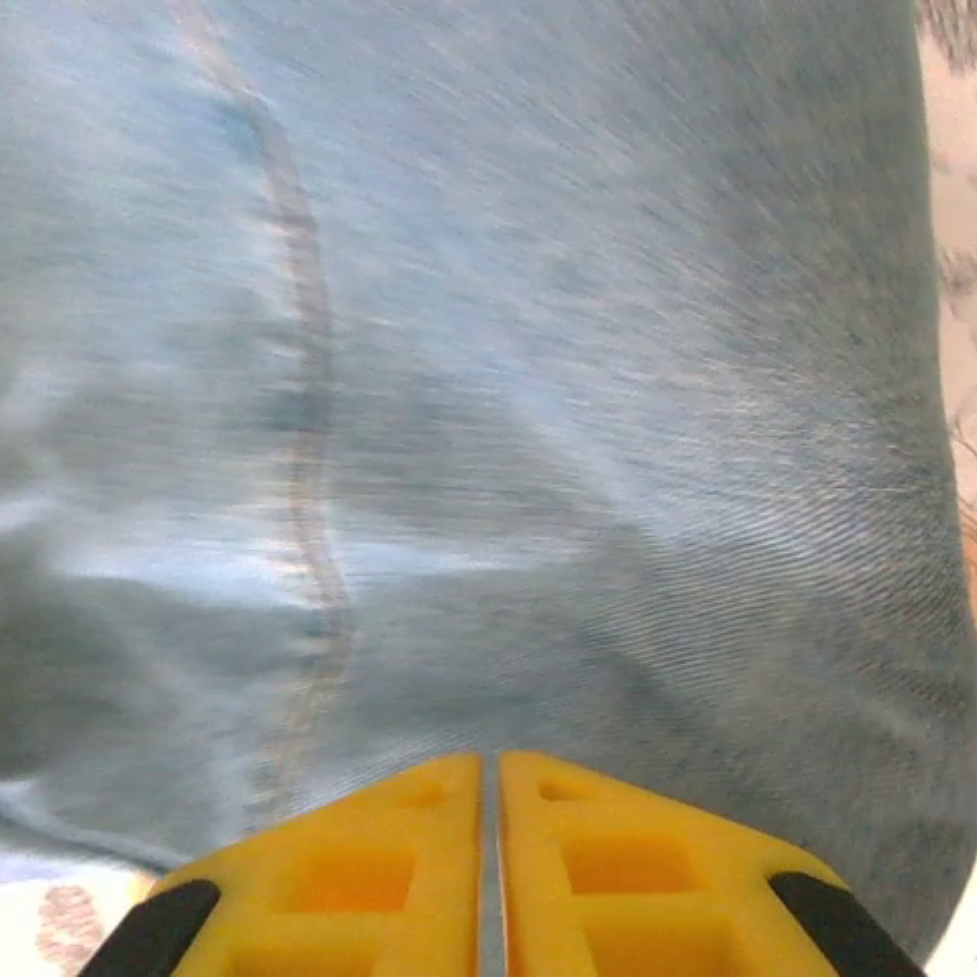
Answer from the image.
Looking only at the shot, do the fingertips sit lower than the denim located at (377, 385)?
Yes.
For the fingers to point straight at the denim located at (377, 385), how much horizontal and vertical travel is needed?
To line the gripper up with the denim, it should move 2.4 cm left and 1.5 cm up.
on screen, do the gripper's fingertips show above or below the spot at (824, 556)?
The gripper's fingertips appear below the spot at (824, 556) in the image.
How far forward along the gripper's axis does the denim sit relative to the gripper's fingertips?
Along where the gripper points, the separation between its tips and the denim is 10.9 cm.
